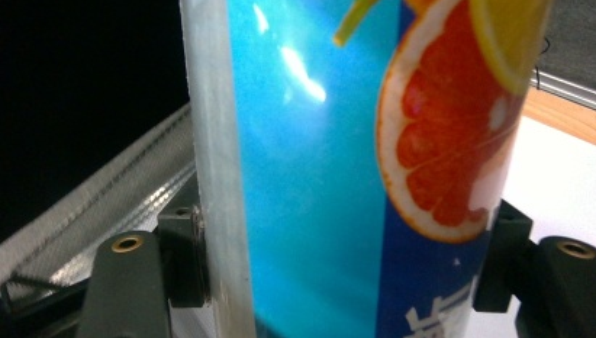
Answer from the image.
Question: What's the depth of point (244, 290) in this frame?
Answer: That's 2.5 in.

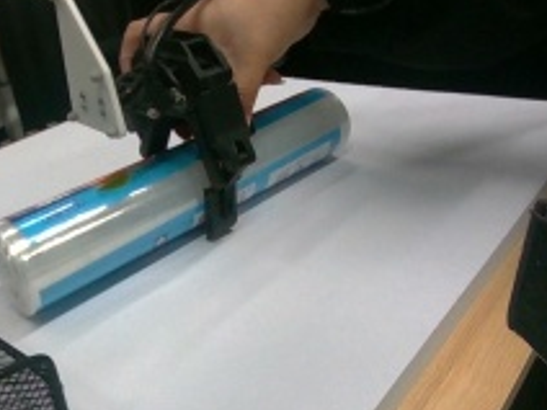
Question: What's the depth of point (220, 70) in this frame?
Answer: That's 13.6 in.

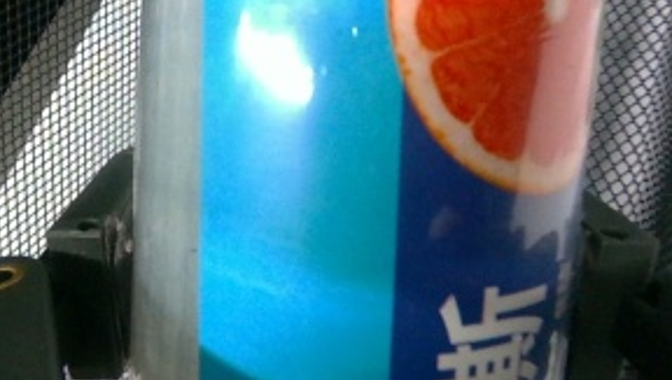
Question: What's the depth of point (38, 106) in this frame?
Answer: That's 9.4 in.

